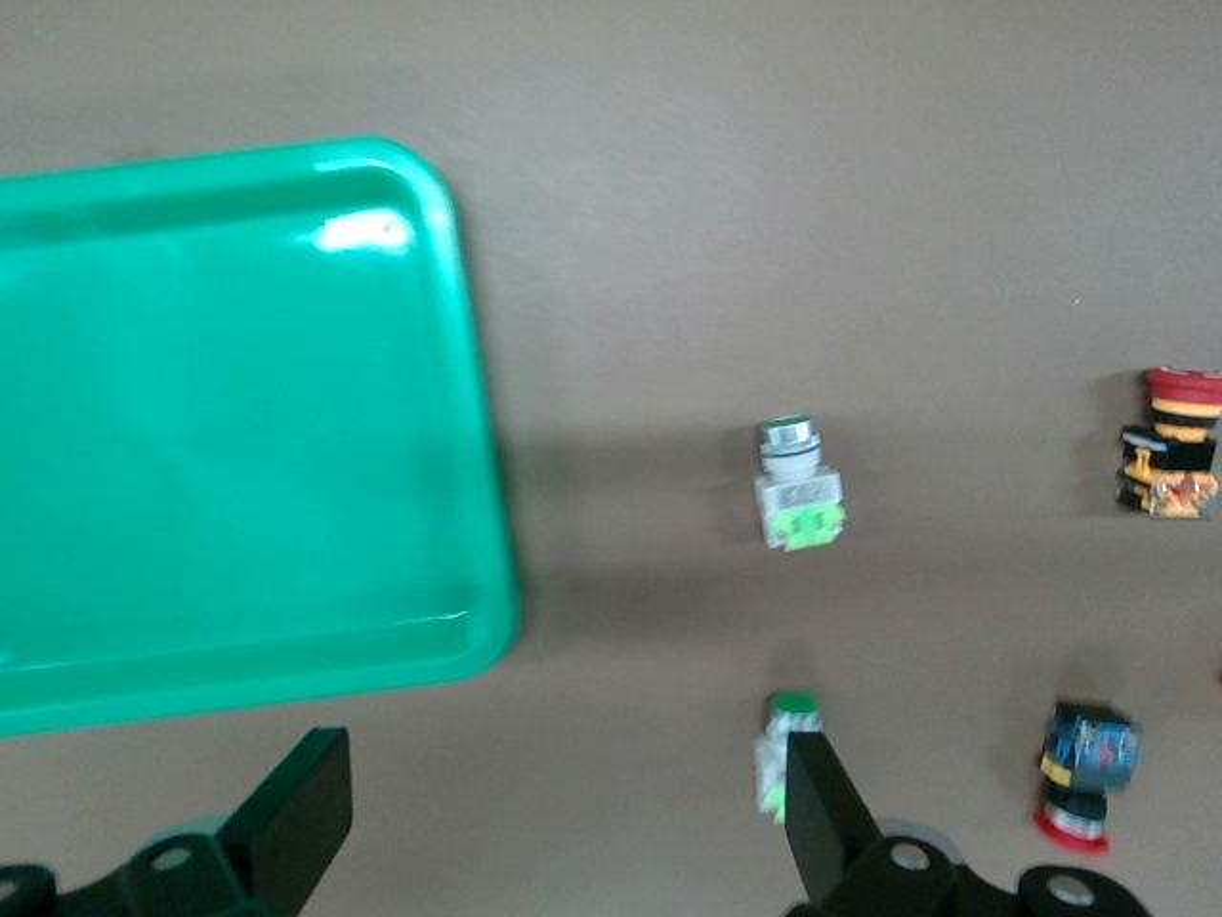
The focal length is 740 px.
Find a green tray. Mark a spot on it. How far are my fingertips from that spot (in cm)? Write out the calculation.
Where the fingertips would meet: pixel (570, 746), depth ≈ 16.4 cm
Green tray: pixel (252, 507), depth ≈ 38.9 cm
Ahead = object depth - fingertip depth = 38.9 - 16.4 = 22.5 cm
Right of the fingertips ≈ -18.2 cm
Down from the fingertips ≈ -4.1 cm
Distance = sqrt(ahead^2 + right^2 + down^2) = sqrt(22.5^2 + (-18.2)^2 + (-4.1)^2) = 29.2 cm
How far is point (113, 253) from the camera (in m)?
0.363
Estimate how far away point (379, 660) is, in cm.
38.4
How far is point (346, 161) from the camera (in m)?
0.330
